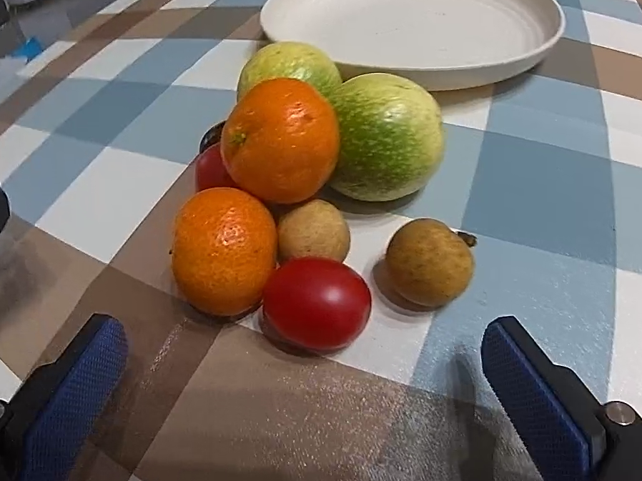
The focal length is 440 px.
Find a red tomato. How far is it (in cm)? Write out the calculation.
Pixel: (316, 303)
Edge pixels: (266, 286), (367, 320)
Apparent size = sqrt((367 - 266)**2 + (320 - 286)**2) = 107 px
Real size ~ 3.2 cm
Distance from the camera = focal length * real size / apparent size = 440 * 3.2 / 107 = 13.2 cm
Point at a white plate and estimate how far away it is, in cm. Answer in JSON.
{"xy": [439, 22], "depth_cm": 27.6}
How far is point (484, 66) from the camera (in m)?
0.188
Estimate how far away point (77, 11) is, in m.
2.394
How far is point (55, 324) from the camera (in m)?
0.158
